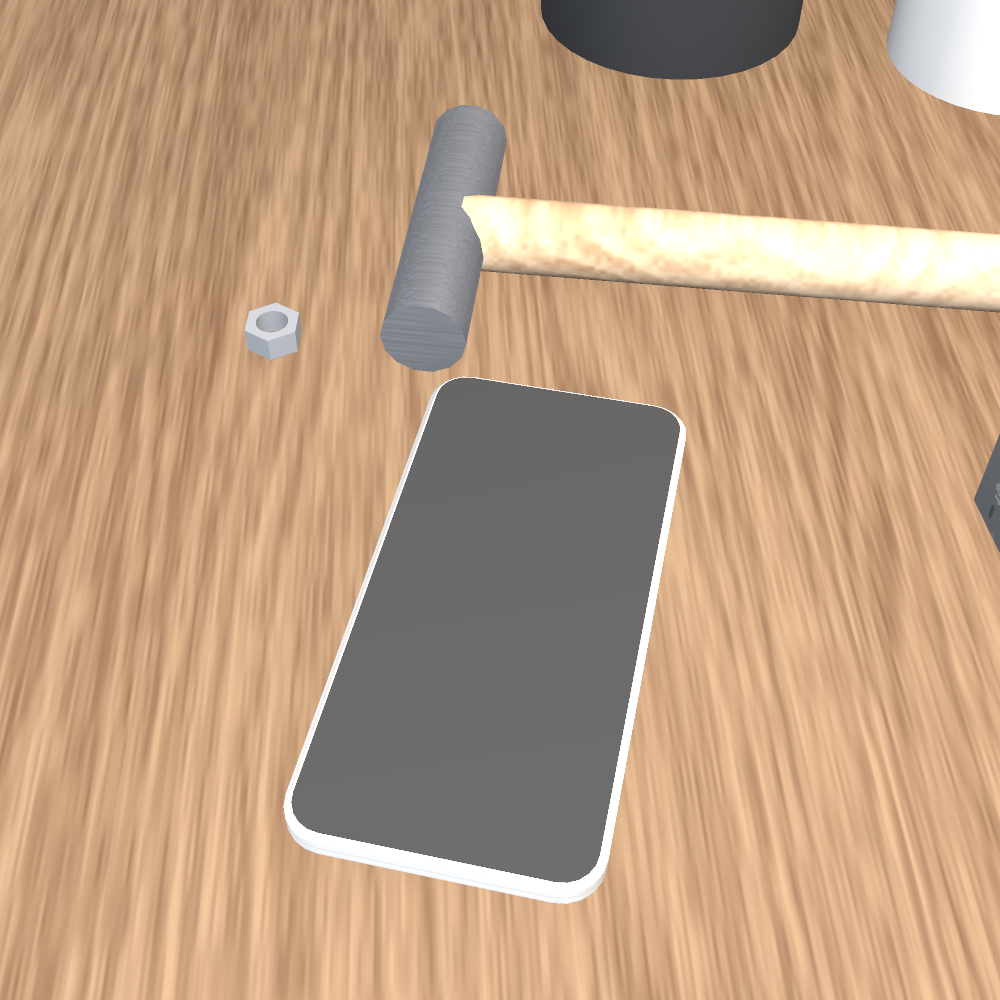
Question: Which one's further back, the nut located at (269, 323) or the spot at (428, 829)? Answer in a sentence.
Answer: The nut located at (269, 323) is more distant.

Question: Along the viewing direction, how far away is the hammer located at (642, 249) in inches? Answer in a sentence.
Answer: It's roughly 17.5 inches from the lens.

Question: Could you tell me how far apart the nut located at (269, 323) and the phone located at (497, 645) really are in inches? Tell me briefly.
Answer: About 5.9 inches.

Question: Determine whether the spot at (476, 349) is positioned farther from the camera than the phone located at (497, 645). (Y/N)
Answer: Y.

Question: Range to the spot at (409, 190) in inches? Answer in a sentence.
Answer: Its depth is about 19.7 inches.

Question: Estimate the camera's range to the spot at (469, 613). (in inches) Tell me briefly.
Answer: Approximately 14.3 inches.

Question: From this vantage point, how far off is the spot at (636, 683) in inches? Tell me briefly.
Answer: Somewhere near 13.7 inches.

